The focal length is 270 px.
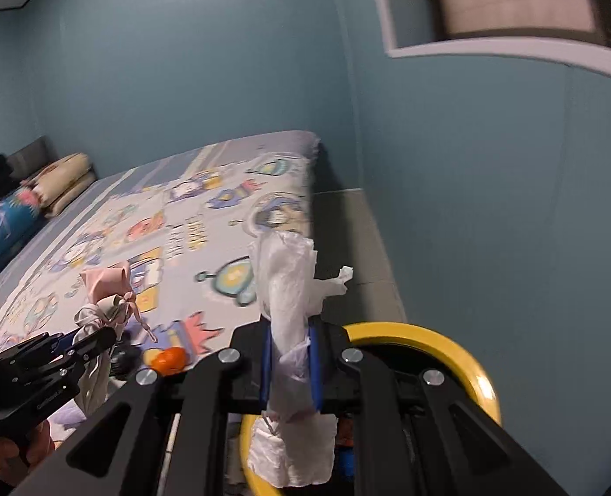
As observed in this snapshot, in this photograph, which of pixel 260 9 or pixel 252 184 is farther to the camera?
pixel 260 9

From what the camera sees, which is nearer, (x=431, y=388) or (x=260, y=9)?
(x=431, y=388)

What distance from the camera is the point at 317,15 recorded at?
110.1 centimetres

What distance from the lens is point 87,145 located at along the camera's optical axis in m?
1.514

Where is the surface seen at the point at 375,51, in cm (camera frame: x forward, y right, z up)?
(76.2, 26.8, 70.9)

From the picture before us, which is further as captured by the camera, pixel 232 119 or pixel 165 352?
pixel 232 119

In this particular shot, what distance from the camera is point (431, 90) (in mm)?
451

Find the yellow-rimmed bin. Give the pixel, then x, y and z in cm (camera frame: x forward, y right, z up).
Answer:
(404, 331), at (30.5, 12.3, -10.4)

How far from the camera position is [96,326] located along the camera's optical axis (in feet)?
0.583

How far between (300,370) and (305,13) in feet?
5.586

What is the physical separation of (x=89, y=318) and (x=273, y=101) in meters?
1.582

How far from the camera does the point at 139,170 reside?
1532mm

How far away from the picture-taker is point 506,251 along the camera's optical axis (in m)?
0.308

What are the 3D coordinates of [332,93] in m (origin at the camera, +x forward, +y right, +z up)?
(1.408, 0.173, 0.914)

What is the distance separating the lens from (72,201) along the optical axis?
1.369 metres

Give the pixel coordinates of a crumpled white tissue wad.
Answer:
(291, 275)

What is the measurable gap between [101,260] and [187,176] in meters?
0.606

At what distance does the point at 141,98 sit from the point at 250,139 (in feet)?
2.856

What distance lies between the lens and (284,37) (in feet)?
3.917
